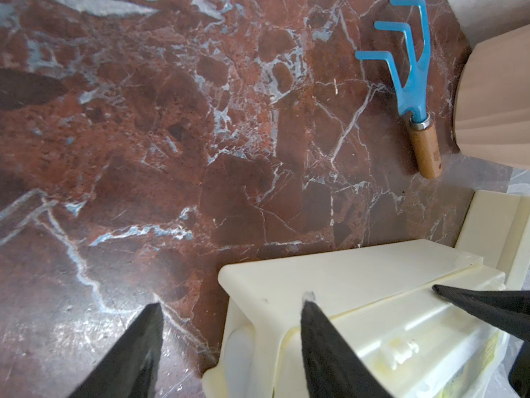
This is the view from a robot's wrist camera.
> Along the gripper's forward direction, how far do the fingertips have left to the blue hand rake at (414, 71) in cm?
~17.9 cm.
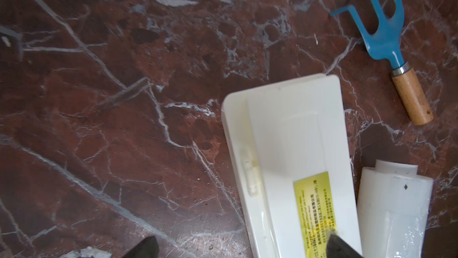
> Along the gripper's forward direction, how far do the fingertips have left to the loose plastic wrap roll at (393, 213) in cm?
~8.0 cm.
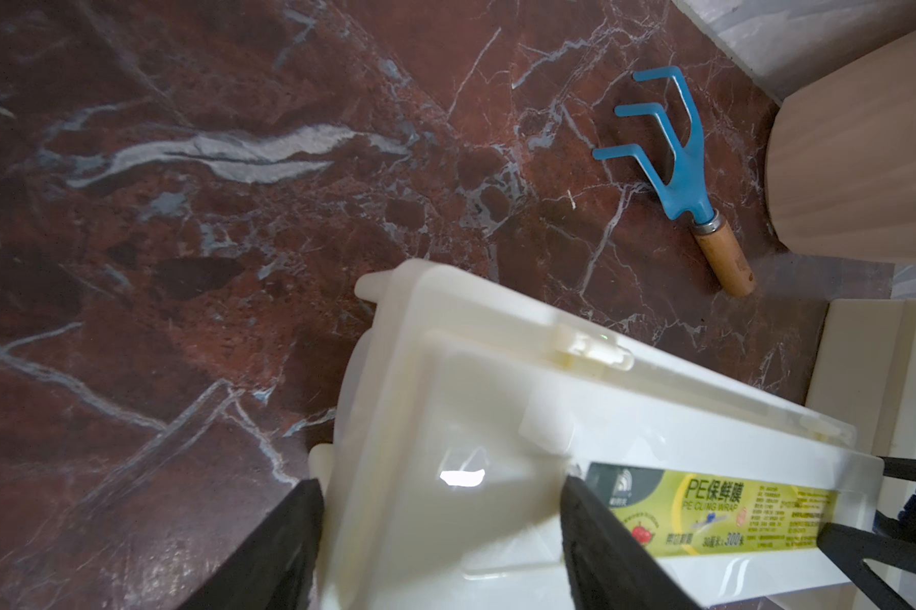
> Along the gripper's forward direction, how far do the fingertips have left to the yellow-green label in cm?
~2.3 cm.
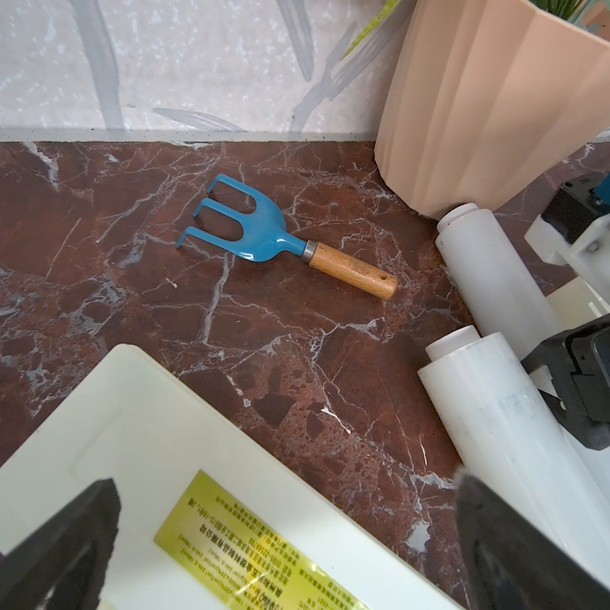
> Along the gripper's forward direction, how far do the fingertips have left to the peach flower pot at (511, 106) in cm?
~21.8 cm.
